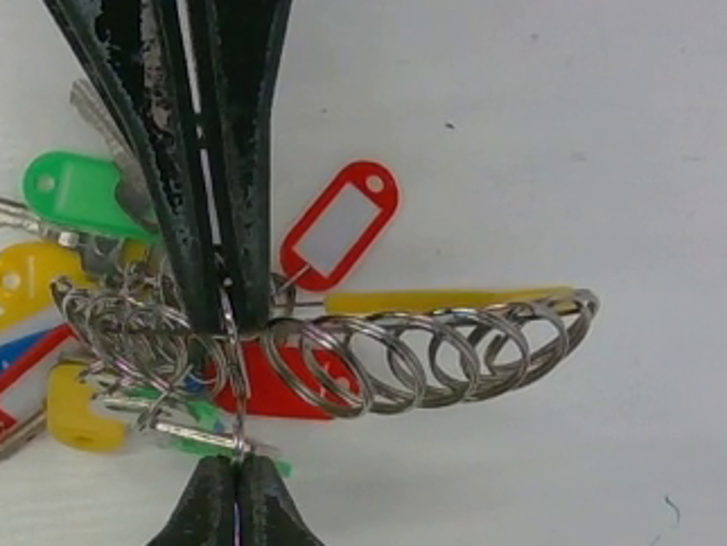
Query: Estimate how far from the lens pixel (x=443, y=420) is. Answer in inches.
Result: 11.2
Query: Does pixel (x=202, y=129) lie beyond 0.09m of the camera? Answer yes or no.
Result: yes
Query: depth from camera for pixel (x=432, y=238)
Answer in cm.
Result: 29.3
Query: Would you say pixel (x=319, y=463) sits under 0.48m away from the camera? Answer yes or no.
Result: yes
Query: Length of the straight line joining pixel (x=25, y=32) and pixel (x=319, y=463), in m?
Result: 0.157
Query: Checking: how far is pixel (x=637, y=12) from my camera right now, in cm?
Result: 33.3
